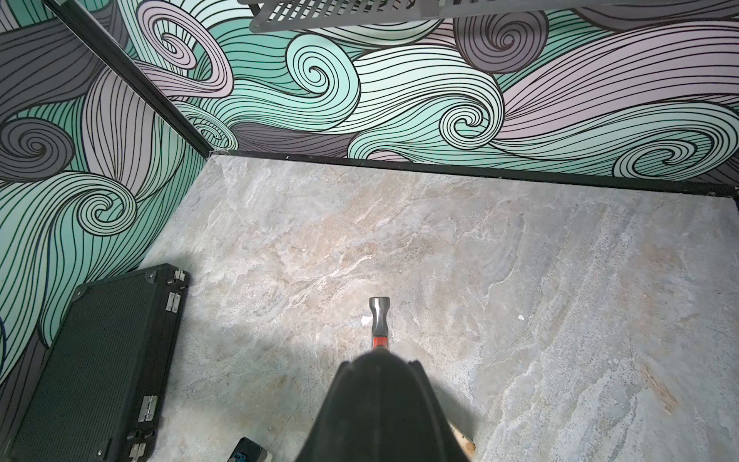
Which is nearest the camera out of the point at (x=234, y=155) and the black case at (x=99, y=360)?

the black case at (x=99, y=360)

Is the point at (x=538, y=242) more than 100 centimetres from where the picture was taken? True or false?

false

